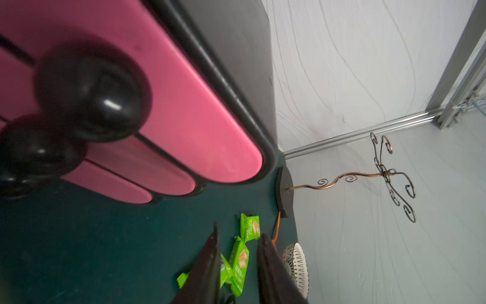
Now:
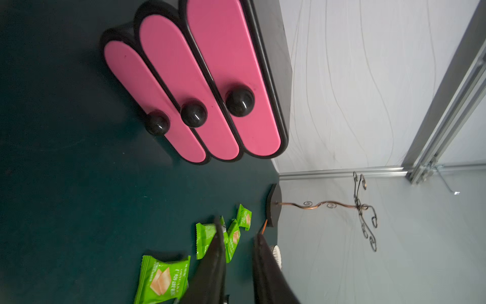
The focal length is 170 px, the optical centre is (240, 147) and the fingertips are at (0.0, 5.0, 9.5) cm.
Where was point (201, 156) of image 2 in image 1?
[147, 198]
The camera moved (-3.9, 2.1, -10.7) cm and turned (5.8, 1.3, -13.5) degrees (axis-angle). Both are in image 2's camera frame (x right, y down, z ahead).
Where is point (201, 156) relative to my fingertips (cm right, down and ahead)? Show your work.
In image 1: (147, 198)
Lens distortion: small
Corrected for the turn = (147, 198) rotated by (-5.8, -1.3, 13.5) degrees = (127, 193)
Shift in x = 127 - 201 = -74 px
Pixels from centre = 127 - 240 = -113 px
Depth = (focal length * move right - pixels from centre * move ahead) / shift = (170 * (-3.9) - (-113) * (-10.7)) / (-74) = (-663 - 1209.1) / (-74) = -1872.1 / (-74) = 25.3 cm
Right of the camera = (x - centre x) * depth / focal length = (201 - 240) * 25.3 / 170 = -5.8 cm
Down from the camera = (y - centre y) * depth / focal length = (156 - 147) * 25.3 / 170 = 1.3 cm
From the fingertips = (right, down, depth) - fingertips = (-5.8, 1.3, 25.3) - (0.0, 5.0, 9.5) = (-5.8, -3.7, 15.8) cm
Between the fingers? no
